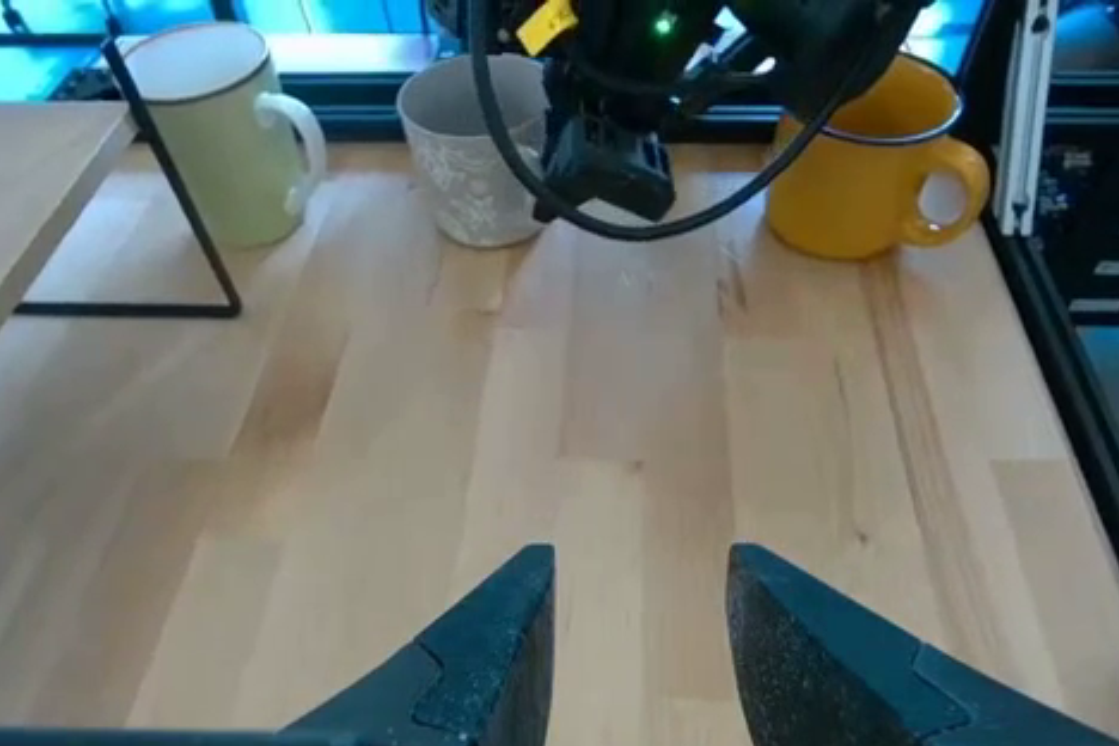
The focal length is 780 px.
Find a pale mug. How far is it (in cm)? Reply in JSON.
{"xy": [202, 68], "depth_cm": 47.4}
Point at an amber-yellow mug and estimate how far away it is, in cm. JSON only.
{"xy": [842, 202], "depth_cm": 49.1}
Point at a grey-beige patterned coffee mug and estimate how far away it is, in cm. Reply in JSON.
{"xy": [477, 194], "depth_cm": 51.0}
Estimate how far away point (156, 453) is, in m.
0.450
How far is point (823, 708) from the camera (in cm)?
7.4
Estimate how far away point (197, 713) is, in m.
0.359
